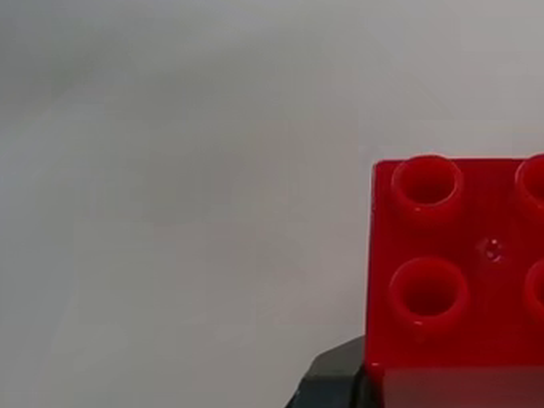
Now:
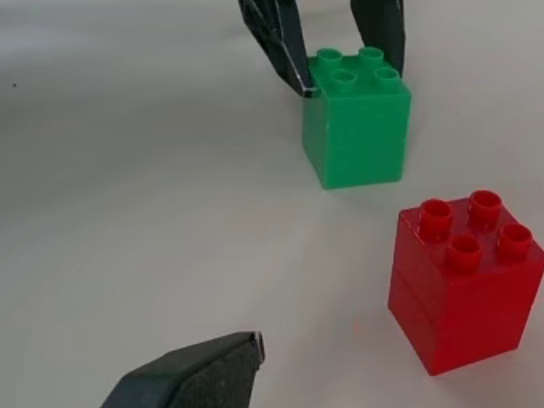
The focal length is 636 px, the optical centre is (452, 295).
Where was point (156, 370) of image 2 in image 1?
on the gripper
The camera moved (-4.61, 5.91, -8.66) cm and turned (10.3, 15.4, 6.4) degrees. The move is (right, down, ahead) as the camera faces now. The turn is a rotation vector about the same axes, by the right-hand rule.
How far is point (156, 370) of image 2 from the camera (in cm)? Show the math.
In image 1: it moves with the camera, so can't triangulate
Depth by eye ≈ 7.7 cm
